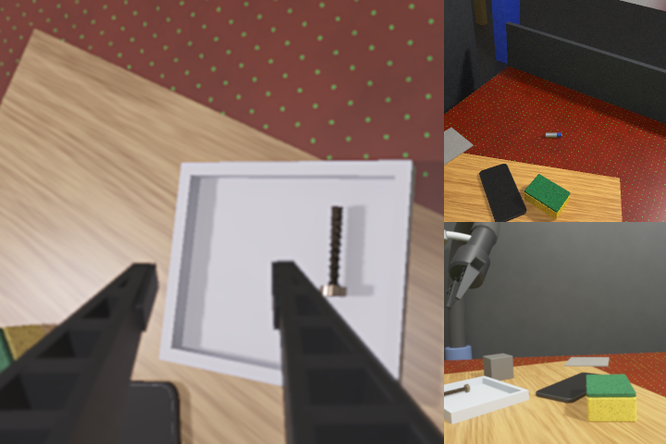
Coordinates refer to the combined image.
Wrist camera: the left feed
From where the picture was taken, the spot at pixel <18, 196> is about 16.5 inches away.
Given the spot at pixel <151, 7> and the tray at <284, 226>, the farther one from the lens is the spot at pixel <151, 7>.
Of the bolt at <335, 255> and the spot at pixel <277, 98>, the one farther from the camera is the spot at pixel <277, 98>.
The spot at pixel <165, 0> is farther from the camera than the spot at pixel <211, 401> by 2.4 inches.
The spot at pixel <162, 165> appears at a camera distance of 13.5 inches.
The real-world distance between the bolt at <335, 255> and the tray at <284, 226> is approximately 1.6 inches.
